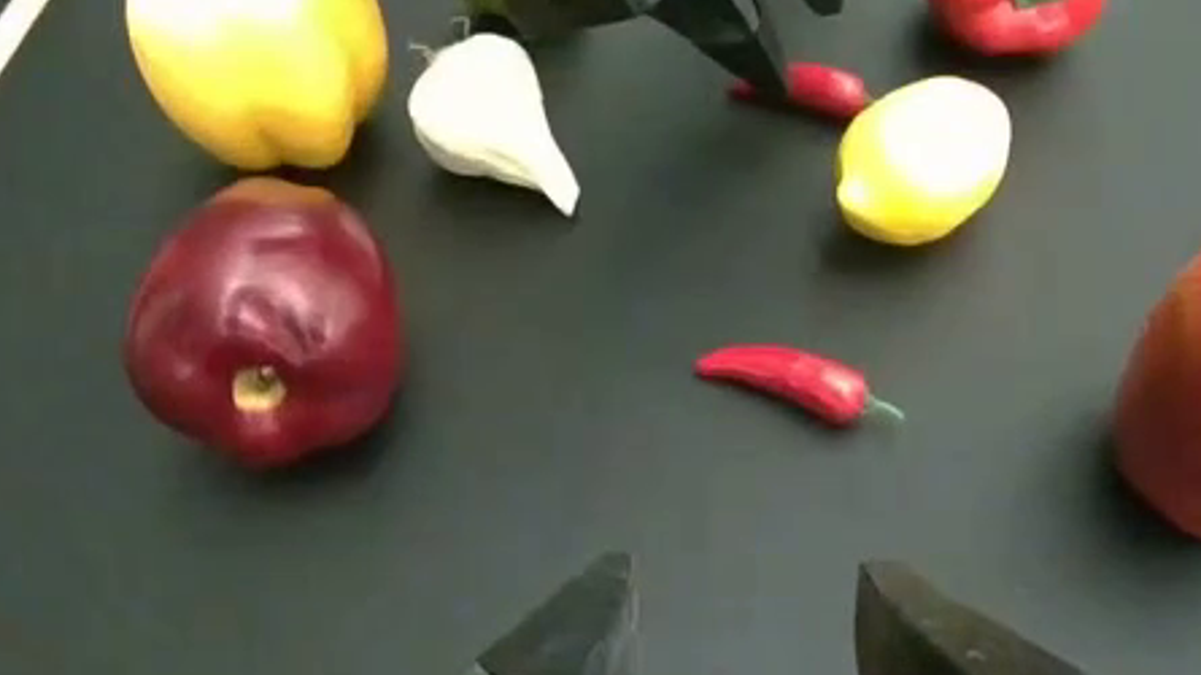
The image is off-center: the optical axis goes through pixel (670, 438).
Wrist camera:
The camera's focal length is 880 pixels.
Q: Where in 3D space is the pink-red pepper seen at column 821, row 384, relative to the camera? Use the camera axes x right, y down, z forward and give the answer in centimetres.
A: [4.4, -1.6, 26.5]
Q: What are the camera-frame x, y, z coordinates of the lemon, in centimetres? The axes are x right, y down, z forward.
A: [7.9, -9.0, 27.7]
